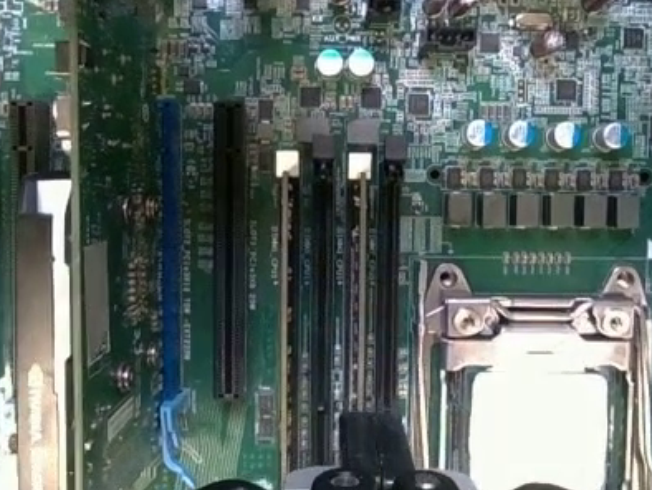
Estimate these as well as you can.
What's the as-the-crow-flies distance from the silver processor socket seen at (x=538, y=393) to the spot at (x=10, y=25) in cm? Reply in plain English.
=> Approximately 19.8 centimeters.
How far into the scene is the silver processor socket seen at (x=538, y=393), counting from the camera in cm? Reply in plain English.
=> Around 20.1 centimeters.
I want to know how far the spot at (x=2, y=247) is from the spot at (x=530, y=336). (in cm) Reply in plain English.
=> It comes to 16.6 centimeters.
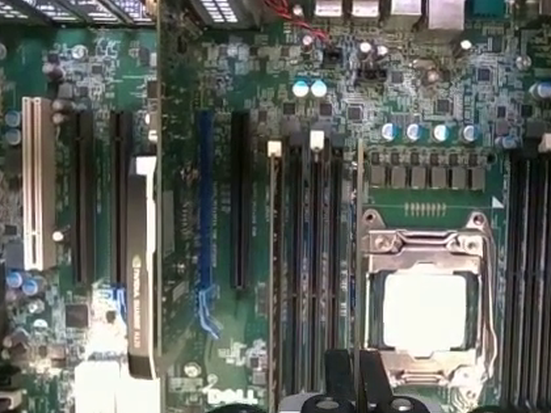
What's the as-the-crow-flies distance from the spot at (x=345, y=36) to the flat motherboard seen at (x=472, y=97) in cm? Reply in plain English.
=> Approximately 7.3 centimeters.
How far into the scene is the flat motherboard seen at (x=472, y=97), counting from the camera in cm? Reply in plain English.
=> Around 26.1 centimeters.
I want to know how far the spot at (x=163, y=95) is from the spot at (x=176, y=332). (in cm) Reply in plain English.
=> It comes to 10.0 centimeters.
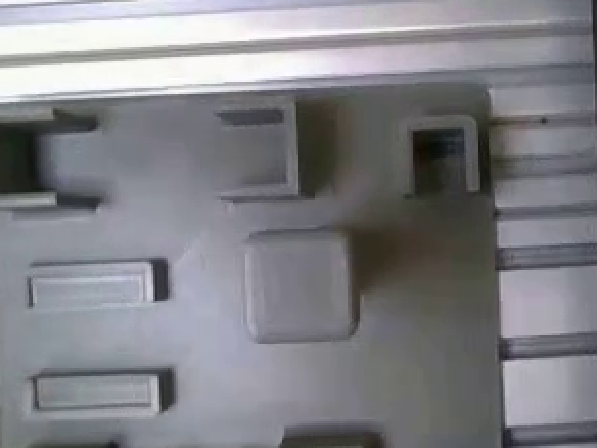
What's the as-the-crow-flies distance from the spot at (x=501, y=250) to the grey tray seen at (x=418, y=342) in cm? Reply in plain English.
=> Approximately 5.4 centimeters.
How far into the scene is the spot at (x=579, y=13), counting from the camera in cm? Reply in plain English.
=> Around 34.1 centimeters.
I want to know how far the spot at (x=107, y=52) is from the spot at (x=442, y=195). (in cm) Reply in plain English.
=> It comes to 16.0 centimeters.
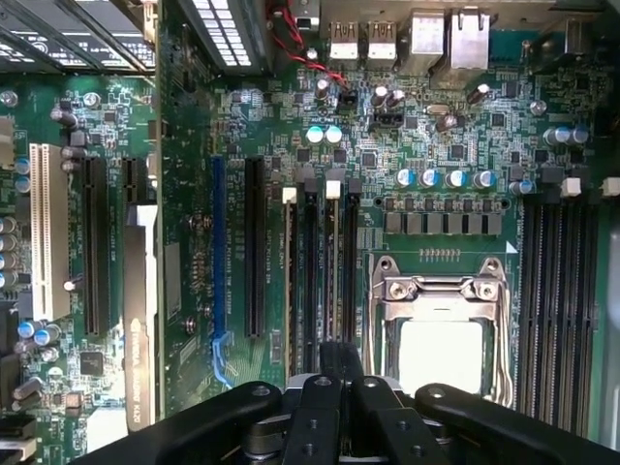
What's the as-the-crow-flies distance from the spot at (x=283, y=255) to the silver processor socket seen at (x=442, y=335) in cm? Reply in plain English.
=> Approximately 9.1 centimeters.
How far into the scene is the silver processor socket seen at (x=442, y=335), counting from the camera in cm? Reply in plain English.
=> Around 19.4 centimeters.
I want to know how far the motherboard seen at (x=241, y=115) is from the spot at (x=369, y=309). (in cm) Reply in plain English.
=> It comes to 11.9 centimeters.
